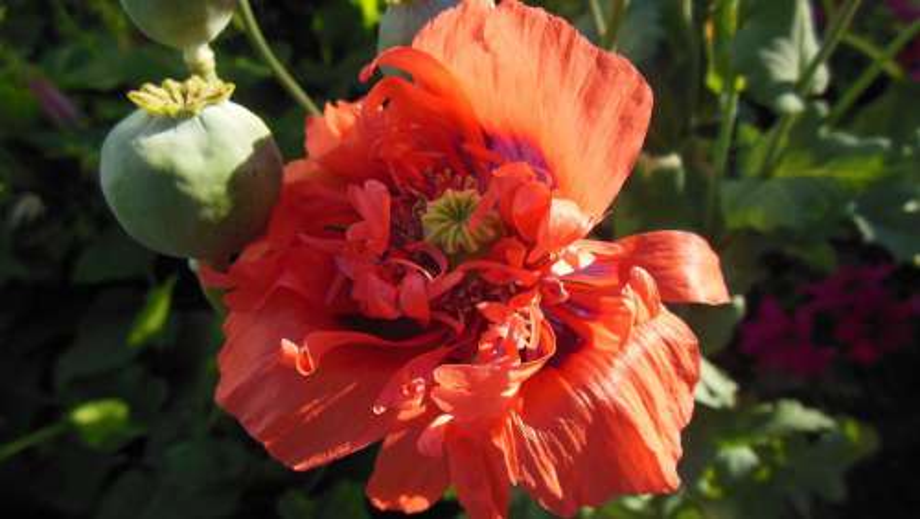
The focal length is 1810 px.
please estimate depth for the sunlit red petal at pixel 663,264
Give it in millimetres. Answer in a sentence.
The range from the camera to the sunlit red petal at pixel 663,264 is 381 millimetres.
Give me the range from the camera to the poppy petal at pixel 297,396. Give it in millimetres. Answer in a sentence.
The range from the camera to the poppy petal at pixel 297,396 is 385 millimetres.
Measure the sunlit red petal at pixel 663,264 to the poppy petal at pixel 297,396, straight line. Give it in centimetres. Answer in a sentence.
The sunlit red petal at pixel 663,264 and the poppy petal at pixel 297,396 sit about 8.3 centimetres from each other.
